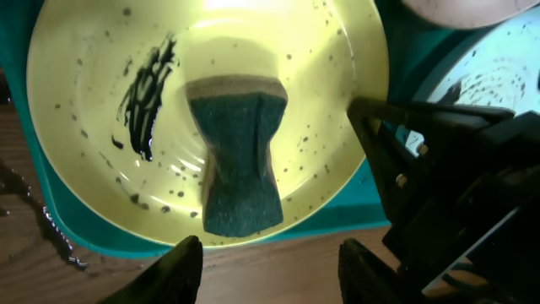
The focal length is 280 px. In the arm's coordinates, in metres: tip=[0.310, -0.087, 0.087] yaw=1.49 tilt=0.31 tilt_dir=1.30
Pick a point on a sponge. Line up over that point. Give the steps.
Sponge: pixel (240, 165)
Going straight down, the gripper lands at: (234, 160)
Offset right in the image ≈ 0.003 m
Offset up in the image ≈ -0.003 m
Image right, in the arm's axes = (cos(yaw), sin(yaw)) = (cos(1.49), sin(1.49)) = (0.081, 0.997)
Image up, in the arm's axes = (-sin(yaw), cos(yaw)) = (-0.997, 0.081)
Move = offset right × image right + offset up × image up = 0.003 × (0.081, 0.997) + (-0.003) × (-0.997, 0.081) = (0.003, 0.003) m
Target = tip + move = (0.310, -0.087) + (0.003, 0.003) = (0.313, -0.084) m
Length of the move = √(0.003² + 0.003²) = 0.004 m
Already lined up (within 0.02 m)? 0.004 < 0.02, so yes
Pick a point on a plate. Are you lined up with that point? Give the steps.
Plate: pixel (328, 76)
Going straight down, the gripper lands at: (234, 160)
Offset right in the image ≈ 0.066 m
Offset up in the image ≈ 0.034 m
Image right, in the arm's axes = (cos(yaw), sin(yaw)) = (cos(1.49), sin(1.49)) = (0.081, 0.997)
Image up, in the arm's axes = (-sin(yaw), cos(yaw)) = (-0.997, 0.081)
Move = offset right × image right + offset up × image up = 0.066 × (0.081, 0.997) + 0.034 × (-0.997, 0.081) = (-0.029, 0.069) m
Target = tip + move = (0.310, -0.087) + (-0.029, 0.069) = (0.281, -0.018) m
Length of the move = √((-0.029)² + 0.069²) = 0.075 m
Lined up (within 0.02 m)? 0.075 ≥ 0.02, so no
